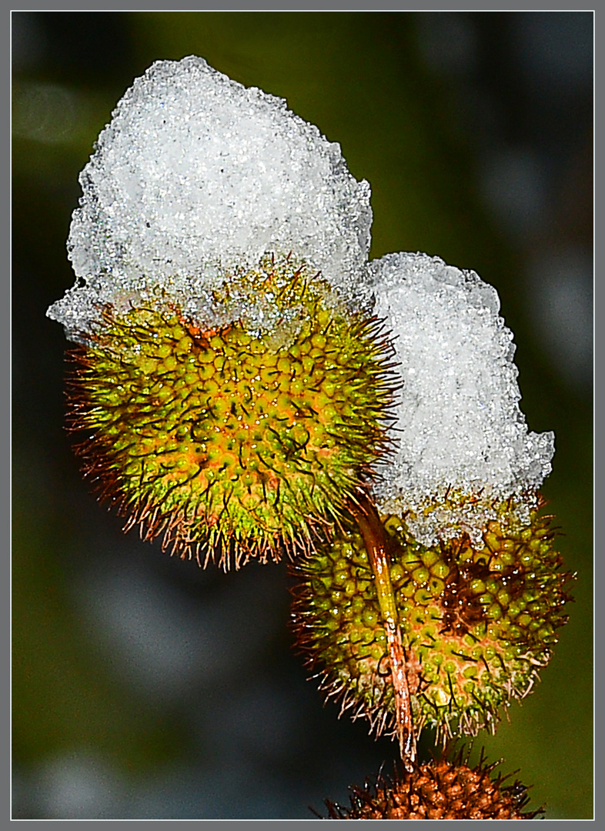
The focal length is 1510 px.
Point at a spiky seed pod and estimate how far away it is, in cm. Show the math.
Pixel: (232, 415)
Opposite edges: (83, 457), (387, 370)
Apparent size = sqrt((387 - 83)^2 + (457 - 370)^2) = 316 px
Actual size ≈ 2.7 cm
Distance from the camera = focal length * actual size / apparent size = 1510 * 2.7 / 316 = 12.9 cm
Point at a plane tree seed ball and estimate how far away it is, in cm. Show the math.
Pixel: (439, 795)
Opposite edges: (325, 801), (527, 791)
Apparent size = sqrt((527 - 325)^2 + (801 - 791)^2) = 202 px
Actual size ≈ 1.8 cm
Distance from the camera = focal length * actual size / apparent size = 1510 * 1.8 / 202 = 13.5 cm
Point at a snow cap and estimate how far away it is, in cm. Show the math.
Pixel: (208, 195)
Opposite edges: (73, 218), (365, 183)
Apparent size = sqrt((365 - 73)^2 + (218 - 183)^2) = 294 px
Actual size ≈ 2.6 cm
Distance from the camera = focal length * actual size / apparent size = 1510 * 2.6 / 294 = 13.4 cm
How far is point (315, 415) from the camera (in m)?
0.130
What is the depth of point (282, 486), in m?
0.131
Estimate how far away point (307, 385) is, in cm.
13.0
